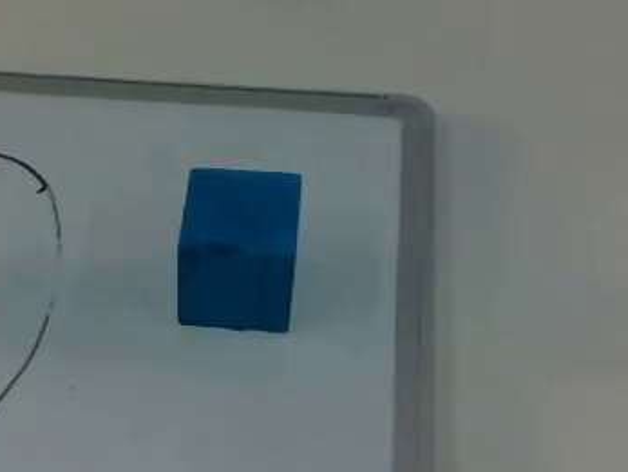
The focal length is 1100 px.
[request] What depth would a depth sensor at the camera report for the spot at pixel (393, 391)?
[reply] The camera is 461 millimeters from the spot at pixel (393, 391).
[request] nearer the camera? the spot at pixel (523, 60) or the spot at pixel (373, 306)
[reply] It looks like the spot at pixel (373, 306) is nearer.
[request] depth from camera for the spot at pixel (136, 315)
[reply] It's 483 millimeters away.
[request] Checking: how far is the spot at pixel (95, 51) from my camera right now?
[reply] Maybe 626 millimeters.
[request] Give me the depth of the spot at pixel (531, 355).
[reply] 483 millimeters or so.
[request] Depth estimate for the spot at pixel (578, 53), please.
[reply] Somewhere near 640 millimeters.
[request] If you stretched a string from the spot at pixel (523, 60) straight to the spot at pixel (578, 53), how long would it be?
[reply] Close to 31 millimeters.
